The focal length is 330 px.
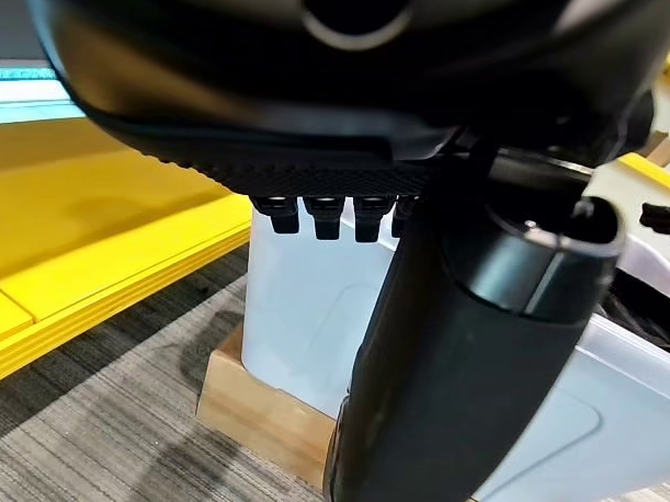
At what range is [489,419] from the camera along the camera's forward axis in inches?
2.64

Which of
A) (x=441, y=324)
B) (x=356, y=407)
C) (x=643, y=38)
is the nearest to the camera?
(x=643, y=38)

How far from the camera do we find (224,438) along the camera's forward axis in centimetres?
53.5

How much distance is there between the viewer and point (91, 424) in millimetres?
503

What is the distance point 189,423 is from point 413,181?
1.983ft

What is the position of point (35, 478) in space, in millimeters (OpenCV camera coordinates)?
(-394, 299, 438)

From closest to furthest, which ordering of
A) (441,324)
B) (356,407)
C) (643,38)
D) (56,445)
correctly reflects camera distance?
(643,38) < (441,324) < (356,407) < (56,445)

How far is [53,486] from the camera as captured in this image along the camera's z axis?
1.442 ft

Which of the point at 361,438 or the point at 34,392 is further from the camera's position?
the point at 34,392

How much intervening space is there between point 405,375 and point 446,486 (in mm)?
36

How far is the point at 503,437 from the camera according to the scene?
6.9 centimetres

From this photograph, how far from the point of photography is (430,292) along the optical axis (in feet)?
0.202

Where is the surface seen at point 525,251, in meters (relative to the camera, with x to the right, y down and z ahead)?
(0.030, 0.000, 0.052)

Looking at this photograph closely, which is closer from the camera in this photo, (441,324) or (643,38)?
(643,38)

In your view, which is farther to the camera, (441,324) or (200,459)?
(200,459)

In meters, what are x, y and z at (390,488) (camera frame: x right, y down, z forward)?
(0.014, 0.061, 0.084)

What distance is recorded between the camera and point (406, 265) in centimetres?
6.8

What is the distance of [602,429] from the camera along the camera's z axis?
0.885ft

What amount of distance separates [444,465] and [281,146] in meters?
0.079

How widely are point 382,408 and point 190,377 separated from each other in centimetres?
61.2

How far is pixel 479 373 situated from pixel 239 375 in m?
0.467

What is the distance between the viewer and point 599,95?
0.153ft

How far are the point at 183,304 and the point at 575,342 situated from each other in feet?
2.445
